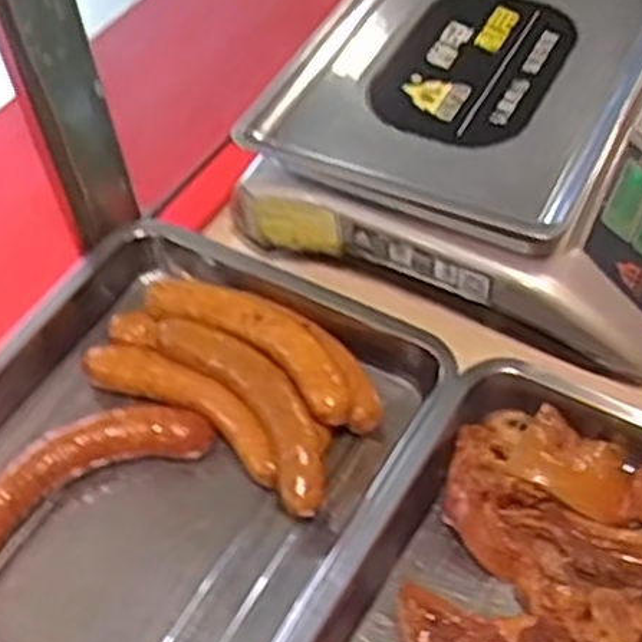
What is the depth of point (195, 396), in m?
0.65
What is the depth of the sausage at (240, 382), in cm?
65.3
